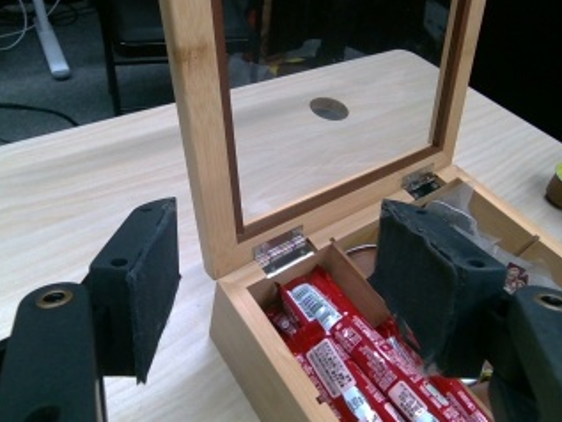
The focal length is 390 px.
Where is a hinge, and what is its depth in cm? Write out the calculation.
Pixel: (284, 249)
Endpoints: (275, 238), (289, 265)
Span in the image = √((289 − 275)² + (265 − 238)²) = 30 px
Actual span ≈ 1.8 cm
Depth = focal length × actual span / span in the image = 390 × 1.8 / 30 = 23.4 cm
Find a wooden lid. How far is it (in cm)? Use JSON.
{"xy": [234, 227], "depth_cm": 21.2}
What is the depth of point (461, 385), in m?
0.192
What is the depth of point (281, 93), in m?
0.200
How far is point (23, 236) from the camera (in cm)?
30.4
